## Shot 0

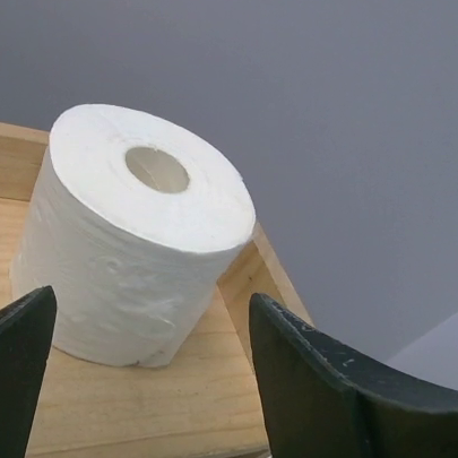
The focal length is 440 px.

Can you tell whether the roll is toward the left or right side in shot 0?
left
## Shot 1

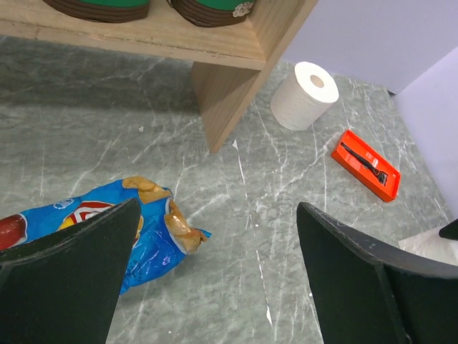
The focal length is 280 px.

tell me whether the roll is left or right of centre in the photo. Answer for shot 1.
right
